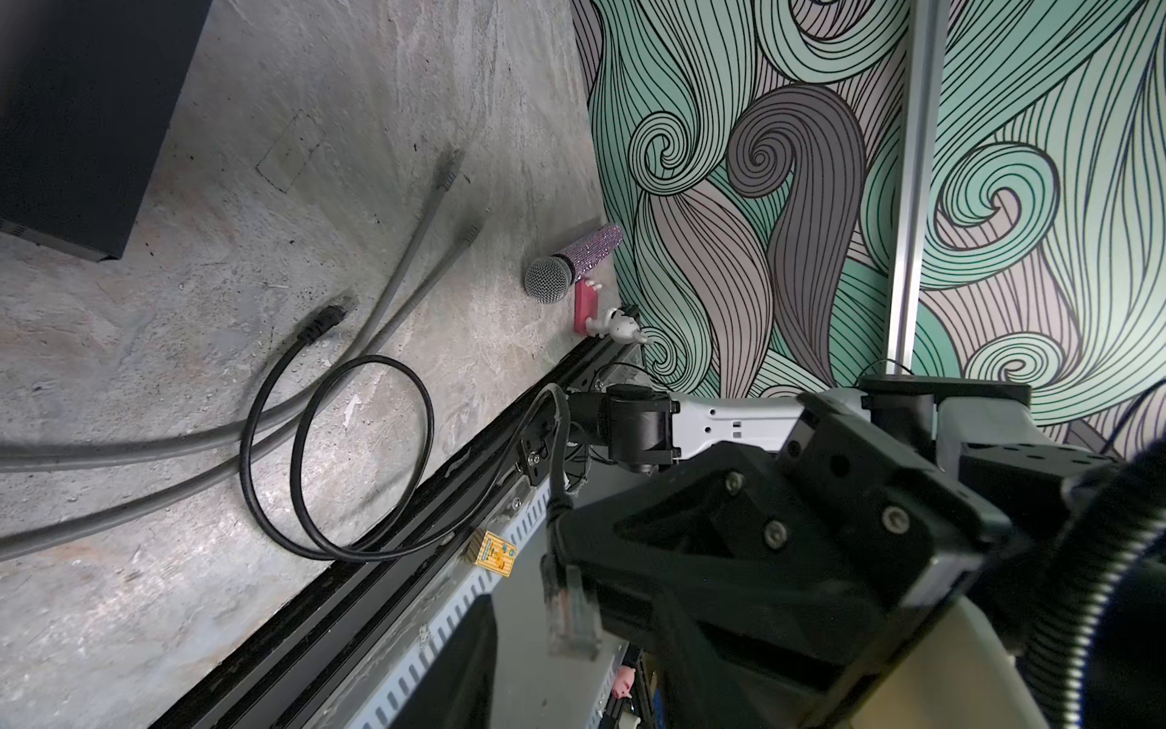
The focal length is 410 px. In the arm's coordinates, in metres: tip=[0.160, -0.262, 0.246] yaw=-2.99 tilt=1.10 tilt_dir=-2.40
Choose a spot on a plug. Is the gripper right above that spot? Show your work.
Plug: at (571, 611)
Where the gripper would land: (187, 494)
Gap right in the picture ≈ 0.006 m
Gap up in the picture ≈ -0.003 m
Picture right, in the arm's axes = (cos(yaw), sin(yaw)) = (cos(-2.99), sin(-2.99)) = (-0.989, -0.151)
Picture up, in the arm's axes = (-sin(yaw), cos(yaw)) = (0.151, -0.989)
Move = gap right · picture right + gap up · picture up = 0.006 · (-0.989, -0.151) + (-0.003) · (0.151, -0.989) = (-0.006, 0.002) m
New position = tip + move = (0.160, -0.262) + (-0.006, 0.002) = (0.154, -0.260) m
Distance to move = √((-0.006)² + 0.002²) = 0.006 m
Lined up (within 0.02 m)? 0.006 < 0.02, so yes
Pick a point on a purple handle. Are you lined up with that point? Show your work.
Purple handle: at (567, 265)
Where the gripper would land: (187, 494)
Gap right in the picture ≈ 0.317 m
Gap up in the picture ≈ 0.191 m
Picture right, in the arm's axes = (cos(yaw), sin(yaw)) = (cos(-2.99), sin(-2.99)) = (-0.989, -0.151)
Picture up, in the arm's axes = (-sin(yaw), cos(yaw)) = (0.151, -0.989)
Move = gap right · picture right + gap up · picture up = 0.317 · (-0.989, -0.151) + 0.191 · (0.151, -0.989) = (-0.285, -0.237) m
New position = tip + move = (0.160, -0.262) + (-0.285, -0.237) = (-0.125, -0.499) m
Distance to move = √((-0.285)² + (-0.237)²) = 0.371 m
Lined up (within 0.02 m)? 0.371 ≥ 0.02, so no
